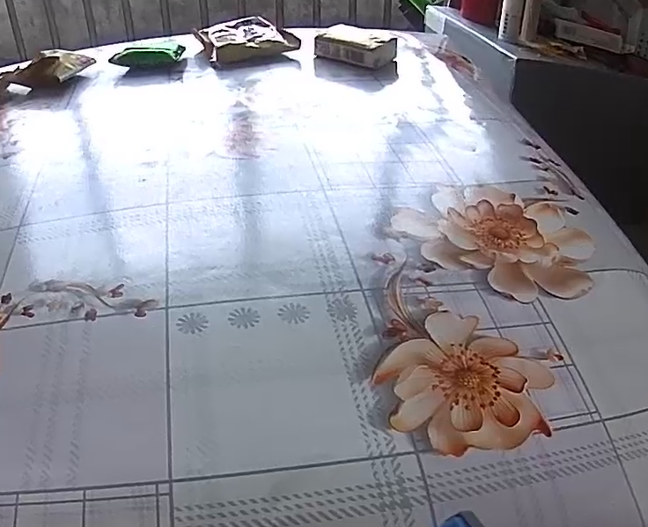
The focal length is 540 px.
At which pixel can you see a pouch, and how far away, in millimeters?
(244, 40), 540 millimeters

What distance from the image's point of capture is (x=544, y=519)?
19.0 centimetres

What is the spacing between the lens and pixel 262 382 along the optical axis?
23.0 cm

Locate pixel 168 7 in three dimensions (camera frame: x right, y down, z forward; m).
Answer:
(-0.546, -1.034, 1.912)

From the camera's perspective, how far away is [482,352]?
25.5 centimetres

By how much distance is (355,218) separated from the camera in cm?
32.9

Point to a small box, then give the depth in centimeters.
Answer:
[354, 46], 52.7 centimeters

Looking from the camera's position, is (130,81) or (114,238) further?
(130,81)

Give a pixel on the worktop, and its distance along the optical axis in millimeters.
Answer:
[211, 273], 283 millimeters

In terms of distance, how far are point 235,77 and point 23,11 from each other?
1818 mm

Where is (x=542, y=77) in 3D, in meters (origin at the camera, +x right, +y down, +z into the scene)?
(0.415, -0.355, 0.914)

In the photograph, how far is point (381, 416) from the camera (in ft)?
0.728

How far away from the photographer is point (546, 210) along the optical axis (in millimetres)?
356

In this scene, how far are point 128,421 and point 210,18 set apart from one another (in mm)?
2090

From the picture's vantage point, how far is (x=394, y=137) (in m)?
0.416

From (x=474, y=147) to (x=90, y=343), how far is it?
0.321m

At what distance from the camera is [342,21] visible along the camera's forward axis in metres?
2.104

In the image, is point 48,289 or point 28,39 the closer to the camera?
point 48,289

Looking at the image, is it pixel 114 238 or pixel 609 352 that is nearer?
pixel 609 352

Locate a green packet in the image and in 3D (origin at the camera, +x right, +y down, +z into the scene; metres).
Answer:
(147, 55), at (-0.171, -0.225, 0.518)

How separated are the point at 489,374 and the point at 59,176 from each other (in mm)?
314
